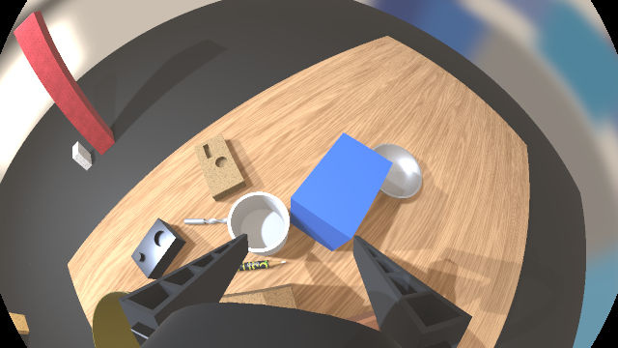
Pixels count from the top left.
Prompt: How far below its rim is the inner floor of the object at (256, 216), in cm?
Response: 4.5

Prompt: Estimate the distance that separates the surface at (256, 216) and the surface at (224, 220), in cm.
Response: 4.4

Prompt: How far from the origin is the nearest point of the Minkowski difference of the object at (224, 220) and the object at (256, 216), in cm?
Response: 1.3

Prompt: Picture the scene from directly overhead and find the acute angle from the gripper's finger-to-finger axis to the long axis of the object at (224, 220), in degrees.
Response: 8

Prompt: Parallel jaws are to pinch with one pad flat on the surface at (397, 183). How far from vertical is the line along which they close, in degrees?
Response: 1

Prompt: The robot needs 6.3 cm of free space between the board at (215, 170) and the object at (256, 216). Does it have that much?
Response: no

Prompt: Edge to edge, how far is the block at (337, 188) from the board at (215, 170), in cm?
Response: 8.1

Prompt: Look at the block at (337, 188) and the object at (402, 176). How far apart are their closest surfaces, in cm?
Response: 0.5

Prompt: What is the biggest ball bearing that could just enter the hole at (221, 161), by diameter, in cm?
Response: 1.9

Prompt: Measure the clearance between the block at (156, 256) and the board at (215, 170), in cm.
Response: 7.3

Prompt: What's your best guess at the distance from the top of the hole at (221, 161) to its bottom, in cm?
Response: 0.7

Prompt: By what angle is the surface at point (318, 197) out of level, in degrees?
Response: 0

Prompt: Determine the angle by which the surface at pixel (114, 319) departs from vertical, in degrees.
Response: 11

